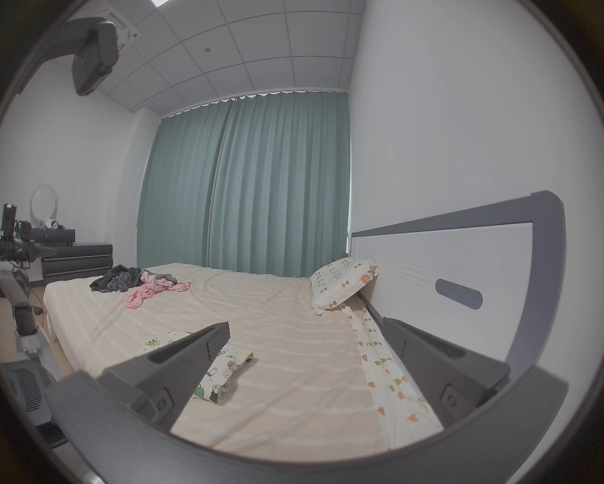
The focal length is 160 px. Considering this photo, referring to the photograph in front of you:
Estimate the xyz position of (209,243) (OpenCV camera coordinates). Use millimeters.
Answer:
(-1163, 17, 1886)

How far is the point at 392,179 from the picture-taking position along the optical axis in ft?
2.27

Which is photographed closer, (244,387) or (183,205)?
(244,387)

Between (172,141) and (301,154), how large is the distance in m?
2.19

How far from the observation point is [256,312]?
0.74 m

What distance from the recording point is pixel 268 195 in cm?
184.0

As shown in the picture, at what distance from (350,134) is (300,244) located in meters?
1.51

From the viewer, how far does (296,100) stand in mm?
1838

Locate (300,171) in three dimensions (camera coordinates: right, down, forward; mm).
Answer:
(-10, -836, 1832)

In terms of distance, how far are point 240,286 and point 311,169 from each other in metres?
1.51

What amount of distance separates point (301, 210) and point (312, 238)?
1.116 feet

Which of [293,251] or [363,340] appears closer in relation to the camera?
[363,340]

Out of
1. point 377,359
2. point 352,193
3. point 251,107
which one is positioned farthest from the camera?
point 251,107

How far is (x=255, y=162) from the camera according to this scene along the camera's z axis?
1.86 m

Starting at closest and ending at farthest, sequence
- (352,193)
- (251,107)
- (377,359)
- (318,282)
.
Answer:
1. (377,359)
2. (318,282)
3. (352,193)
4. (251,107)

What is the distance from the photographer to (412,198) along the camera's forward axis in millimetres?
517

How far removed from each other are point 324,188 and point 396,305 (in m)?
1.56

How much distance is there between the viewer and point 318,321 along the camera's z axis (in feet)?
2.29

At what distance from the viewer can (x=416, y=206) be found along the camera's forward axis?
0.49 metres

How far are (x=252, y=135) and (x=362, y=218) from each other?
1787 millimetres

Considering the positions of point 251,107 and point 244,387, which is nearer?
point 244,387

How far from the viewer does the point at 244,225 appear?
1871 mm

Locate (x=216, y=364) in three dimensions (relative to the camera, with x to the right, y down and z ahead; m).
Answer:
(-0.213, 0.305, 0.320)
